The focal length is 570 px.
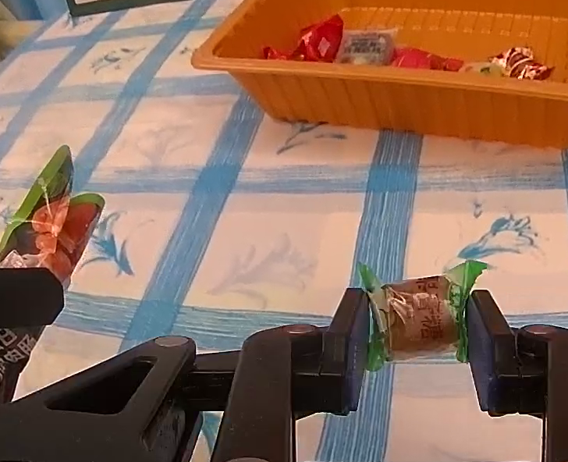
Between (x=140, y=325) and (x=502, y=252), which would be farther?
(x=140, y=325)

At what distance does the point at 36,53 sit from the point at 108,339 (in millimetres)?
434

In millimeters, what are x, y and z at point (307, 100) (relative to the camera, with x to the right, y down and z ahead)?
(14, -83, 368)

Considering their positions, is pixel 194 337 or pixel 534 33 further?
pixel 534 33

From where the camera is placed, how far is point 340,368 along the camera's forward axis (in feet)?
0.305

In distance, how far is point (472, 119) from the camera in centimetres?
32.3

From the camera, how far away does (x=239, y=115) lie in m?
0.422

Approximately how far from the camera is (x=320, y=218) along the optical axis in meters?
0.330

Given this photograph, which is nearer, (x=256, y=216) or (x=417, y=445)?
(x=417, y=445)

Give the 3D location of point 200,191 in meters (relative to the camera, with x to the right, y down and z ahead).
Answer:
(-0.054, -0.024, 0.373)

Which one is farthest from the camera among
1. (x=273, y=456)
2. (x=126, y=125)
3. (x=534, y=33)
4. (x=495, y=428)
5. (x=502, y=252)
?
(x=126, y=125)

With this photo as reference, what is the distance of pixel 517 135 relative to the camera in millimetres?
323

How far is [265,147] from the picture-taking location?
0.387 m

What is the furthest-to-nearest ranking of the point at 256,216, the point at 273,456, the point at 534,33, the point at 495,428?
the point at 534,33
the point at 256,216
the point at 495,428
the point at 273,456

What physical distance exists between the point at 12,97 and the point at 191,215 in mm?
312

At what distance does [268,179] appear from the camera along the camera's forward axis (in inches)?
14.42

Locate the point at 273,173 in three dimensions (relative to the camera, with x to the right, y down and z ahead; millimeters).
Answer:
(-7, -36, 368)

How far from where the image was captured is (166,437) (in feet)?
0.257

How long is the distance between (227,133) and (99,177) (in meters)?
0.100

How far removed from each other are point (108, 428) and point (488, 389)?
62 mm

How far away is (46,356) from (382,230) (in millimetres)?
203

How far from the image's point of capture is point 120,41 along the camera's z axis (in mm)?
566
